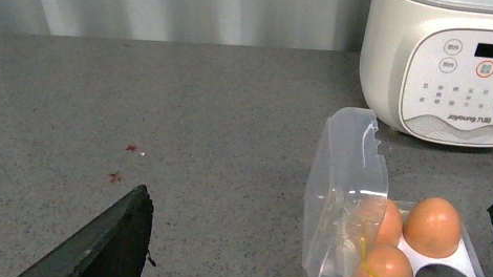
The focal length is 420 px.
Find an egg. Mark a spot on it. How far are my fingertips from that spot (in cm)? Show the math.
Where the fingertips would meet: at (321, 202), depth ≈ 10.2 cm
Egg: at (433, 225), depth ≈ 31.6 cm
Ahead = object depth - fingertip depth = 31.6 - 10.2 = 21.4 cm
Right of the fingertips ≈ 10.4 cm
Down from the fingertips ≈ 6.3 cm
Total distance = √(ahead² + right² + down²) = √(21.4² + 10.4² + 6.3²) = 24.6 cm
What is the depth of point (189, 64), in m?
0.640
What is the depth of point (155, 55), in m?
0.663
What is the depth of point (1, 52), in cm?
64.0
